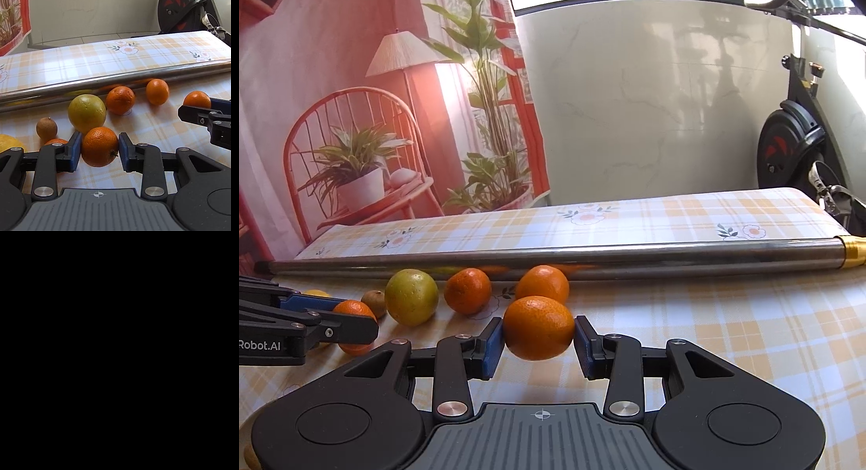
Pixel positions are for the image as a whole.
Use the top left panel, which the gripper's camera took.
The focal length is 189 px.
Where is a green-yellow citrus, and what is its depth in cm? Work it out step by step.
Location: (87, 114)
Endpoints: (70, 121), (104, 104)
Size in pixels = √((104 - 70)² + (121 - 104)²) = 38 px
Physical size ≈ 4.5 cm
Distance from the camera = focal length · physical size / size in pixels = 189 · 4.5 / 38 = 22.4 cm
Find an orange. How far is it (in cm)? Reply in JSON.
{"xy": [100, 147], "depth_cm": 13.0}
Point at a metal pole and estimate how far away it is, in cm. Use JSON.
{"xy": [52, 90], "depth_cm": 25.3}
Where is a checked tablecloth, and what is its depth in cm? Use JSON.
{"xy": [152, 128], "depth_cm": 24.3}
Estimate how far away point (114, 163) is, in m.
0.21
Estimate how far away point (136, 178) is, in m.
0.19
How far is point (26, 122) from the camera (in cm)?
24.3
